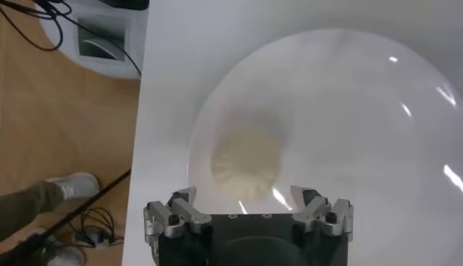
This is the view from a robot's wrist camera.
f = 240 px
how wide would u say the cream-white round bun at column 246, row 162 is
8.2 centimeters
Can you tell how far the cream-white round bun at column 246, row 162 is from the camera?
28.0 centimeters
